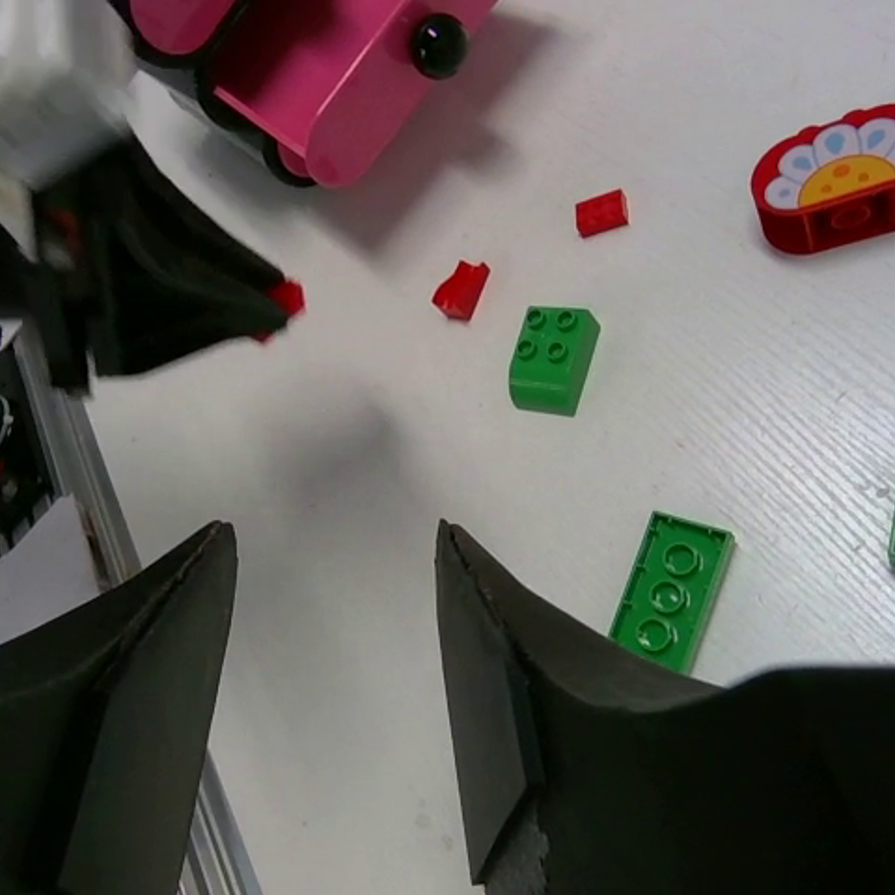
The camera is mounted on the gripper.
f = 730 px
- how much left or right till im lined up with the round black knob at pixel x=442, y=38
- right by 43 millimeters
- How far does the hand need to go straight ahead to be even with the round black knob at pixel x=442, y=38?
- 310 millimeters
- Please say distance from gripper finger tip until the round red lego at pixel x=856, y=178.
- 264 millimeters
